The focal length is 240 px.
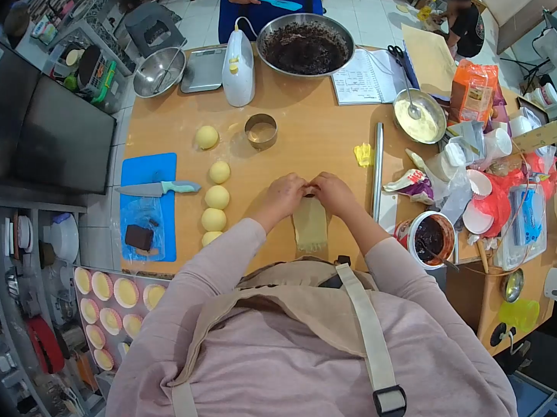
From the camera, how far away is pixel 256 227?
427 millimetres

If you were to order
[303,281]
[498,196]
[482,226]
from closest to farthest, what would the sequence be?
[303,281], [498,196], [482,226]

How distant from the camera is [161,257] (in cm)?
56.4

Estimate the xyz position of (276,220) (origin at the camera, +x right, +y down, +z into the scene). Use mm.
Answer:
(-4, 25, 497)

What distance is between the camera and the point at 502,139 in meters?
0.44

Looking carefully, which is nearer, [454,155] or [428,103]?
[454,155]

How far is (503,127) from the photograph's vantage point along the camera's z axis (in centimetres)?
46.5

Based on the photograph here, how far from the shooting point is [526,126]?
435 millimetres

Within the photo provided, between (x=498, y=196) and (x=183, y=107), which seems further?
(x=183, y=107)

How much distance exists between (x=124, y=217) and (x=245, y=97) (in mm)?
488

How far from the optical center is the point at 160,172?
1.964 feet

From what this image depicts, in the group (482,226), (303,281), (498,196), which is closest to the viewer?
(303,281)

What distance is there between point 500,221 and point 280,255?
666 millimetres

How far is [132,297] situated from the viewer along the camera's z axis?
0.58 m

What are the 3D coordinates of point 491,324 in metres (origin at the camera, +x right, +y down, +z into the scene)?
(0.765, 0.436, 0.517)

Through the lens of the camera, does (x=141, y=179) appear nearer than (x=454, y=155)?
No

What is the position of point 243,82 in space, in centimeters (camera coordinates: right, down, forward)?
(-9.9, -32.0, 54.0)

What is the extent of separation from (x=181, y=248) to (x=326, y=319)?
0.48m

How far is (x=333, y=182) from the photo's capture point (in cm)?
49.5

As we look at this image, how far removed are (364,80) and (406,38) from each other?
247 millimetres

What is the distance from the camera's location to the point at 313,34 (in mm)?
591

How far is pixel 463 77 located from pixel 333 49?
15.63 inches

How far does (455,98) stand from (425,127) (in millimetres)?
143
